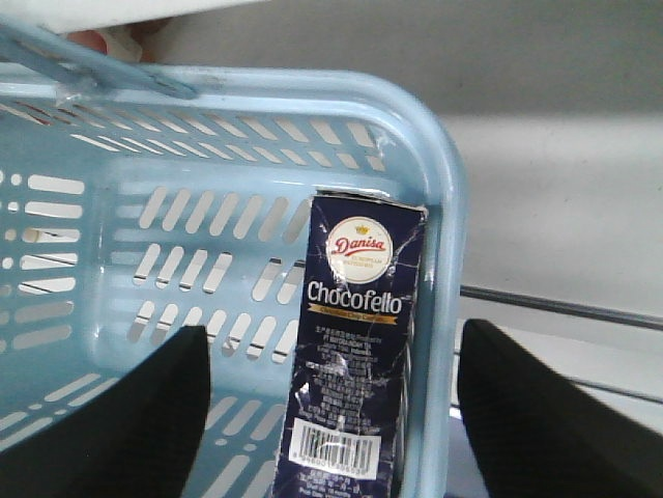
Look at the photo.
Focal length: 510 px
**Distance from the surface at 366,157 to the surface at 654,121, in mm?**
Roughly 209 millimeters.

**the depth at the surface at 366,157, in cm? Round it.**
Roughly 27 centimeters.

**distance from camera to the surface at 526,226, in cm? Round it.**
Roughly 35 centimeters.

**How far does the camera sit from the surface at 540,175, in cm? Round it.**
Roughly 36 centimeters.

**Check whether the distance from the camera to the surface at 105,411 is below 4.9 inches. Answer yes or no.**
Yes.

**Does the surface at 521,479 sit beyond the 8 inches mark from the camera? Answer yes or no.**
No.

